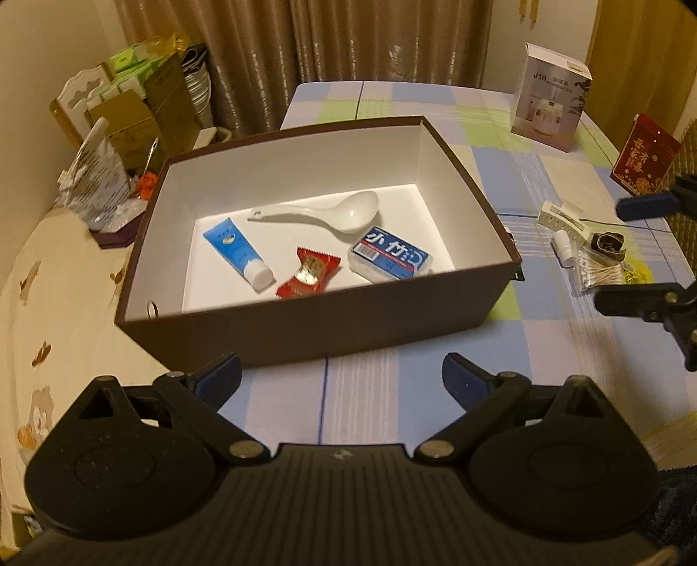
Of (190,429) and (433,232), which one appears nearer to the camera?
(190,429)

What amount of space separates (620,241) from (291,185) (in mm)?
479

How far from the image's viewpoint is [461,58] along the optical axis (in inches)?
50.93

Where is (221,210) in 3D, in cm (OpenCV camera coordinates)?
(-17.7, -9.7, 44.7)

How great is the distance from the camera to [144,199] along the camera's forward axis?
0.86 meters

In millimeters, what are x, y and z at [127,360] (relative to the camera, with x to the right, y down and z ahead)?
(-504, 196, 623)

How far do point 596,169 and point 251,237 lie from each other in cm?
68.3

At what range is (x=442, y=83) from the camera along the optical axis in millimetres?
1438

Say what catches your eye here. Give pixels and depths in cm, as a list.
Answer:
- white spoon (334, 212): 42.1 cm
- white clip (559, 216): 39.1 cm
- red sachet (306, 273): 35.1 cm
- white product box (551, 97): 45.4 cm
- blue tube (238, 253): 38.2 cm
- blue tissue pack (390, 257): 35.5 cm

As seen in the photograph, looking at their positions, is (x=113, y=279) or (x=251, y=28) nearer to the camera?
(x=113, y=279)

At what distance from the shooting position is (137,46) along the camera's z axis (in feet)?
2.79

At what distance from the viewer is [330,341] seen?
0.29 m

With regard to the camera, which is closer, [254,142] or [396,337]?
[396,337]

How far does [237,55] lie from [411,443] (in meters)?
1.76

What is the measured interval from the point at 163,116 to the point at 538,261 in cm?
117.7

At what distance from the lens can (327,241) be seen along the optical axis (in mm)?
412

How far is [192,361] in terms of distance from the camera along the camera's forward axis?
28.5 centimetres

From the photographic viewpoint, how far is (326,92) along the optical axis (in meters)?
0.67
